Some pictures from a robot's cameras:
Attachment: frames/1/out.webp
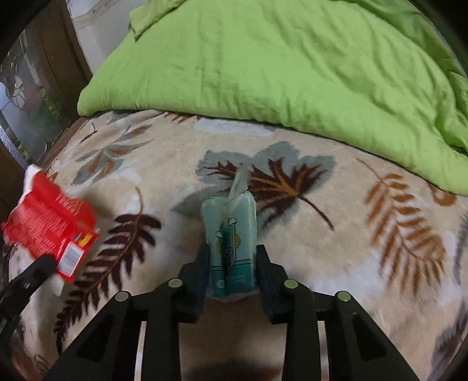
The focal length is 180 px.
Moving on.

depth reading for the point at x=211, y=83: 217 mm.
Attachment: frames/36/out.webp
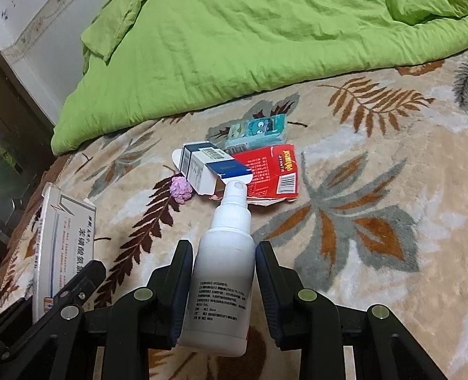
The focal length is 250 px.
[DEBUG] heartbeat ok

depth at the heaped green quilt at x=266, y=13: 385 mm.
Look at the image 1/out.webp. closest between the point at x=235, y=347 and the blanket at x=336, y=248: The point at x=235, y=347.
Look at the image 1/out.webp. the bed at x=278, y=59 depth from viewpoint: 193 mm.
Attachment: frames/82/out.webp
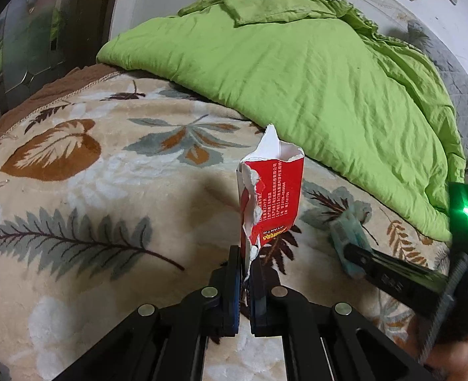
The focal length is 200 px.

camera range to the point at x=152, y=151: 230 mm.
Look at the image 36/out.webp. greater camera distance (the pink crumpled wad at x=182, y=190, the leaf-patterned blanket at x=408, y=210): The pink crumpled wad.
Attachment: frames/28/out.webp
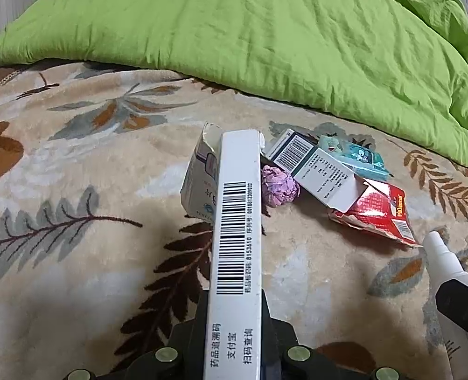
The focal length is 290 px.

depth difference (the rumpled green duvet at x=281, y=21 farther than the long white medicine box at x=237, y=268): 311 mm.
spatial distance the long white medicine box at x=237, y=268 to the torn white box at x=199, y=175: 58 mm.
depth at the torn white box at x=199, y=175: 124 mm.
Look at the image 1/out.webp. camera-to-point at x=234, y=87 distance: 207 mm.
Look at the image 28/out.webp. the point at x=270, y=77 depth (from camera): 384 mm.
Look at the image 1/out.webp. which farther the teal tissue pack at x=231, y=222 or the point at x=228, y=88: The point at x=228, y=88.
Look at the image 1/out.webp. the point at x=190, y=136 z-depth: 237 mm.
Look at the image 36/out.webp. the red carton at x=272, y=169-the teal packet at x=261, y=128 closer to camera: The red carton.
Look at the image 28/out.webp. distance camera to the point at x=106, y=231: 174 mm.
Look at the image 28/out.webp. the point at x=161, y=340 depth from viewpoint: 134 mm.
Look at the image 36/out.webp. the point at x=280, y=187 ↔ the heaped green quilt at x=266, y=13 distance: 369 mm.
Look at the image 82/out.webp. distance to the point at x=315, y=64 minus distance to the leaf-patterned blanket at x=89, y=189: 151 mm.
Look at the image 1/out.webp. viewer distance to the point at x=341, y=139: 190 mm.
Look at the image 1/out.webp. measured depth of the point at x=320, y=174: 174 mm.
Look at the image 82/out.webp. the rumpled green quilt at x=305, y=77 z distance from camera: 323 mm.
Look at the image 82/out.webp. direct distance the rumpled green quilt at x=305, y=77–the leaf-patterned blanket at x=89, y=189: 381 mm.
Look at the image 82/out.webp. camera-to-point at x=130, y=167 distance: 204 mm.
